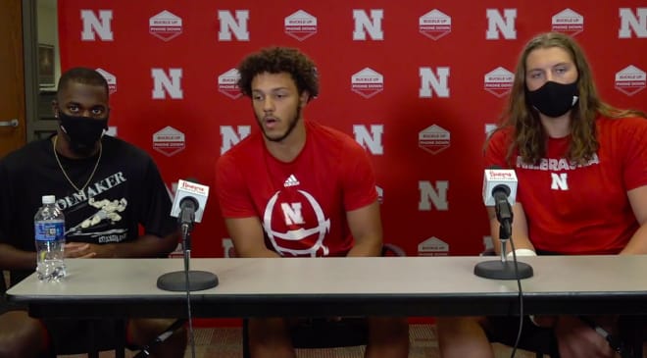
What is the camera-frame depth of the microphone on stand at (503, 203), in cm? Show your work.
Edge pixels: (502, 168), (501, 280)
Actual size parallel to the image plane: about 27.6 cm
Size in pixels = sqrt((502 - 501)^2 + (280 - 168)^2) = 112 px
Focal length: about 680 px
Distance = focal length * actual size / size in pixels = 680 * 27.6 / 112 = 167.6 cm
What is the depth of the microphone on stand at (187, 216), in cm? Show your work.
Edge pixels: (207, 185), (185, 291)
Actual size parallel to the image plane: about 26.1 cm
Size in pixels = sqrt((207 - 185)^2 + (291 - 185)^2) = 108 px
Distance = focal length * actual size / size in pixels = 680 * 26.1 / 108 = 164.3 cm
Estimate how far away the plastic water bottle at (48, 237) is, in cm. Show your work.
Edge pixels: (49, 195), (50, 280)
Actual size parallel to the image plane: about 23.7 cm
Size in pixels = sqrt((50 - 49)^2 + (280 - 195)^2) = 85 px
Distance = focal length * actual size / size in pixels = 680 * 23.7 / 85 = 189.6 cm
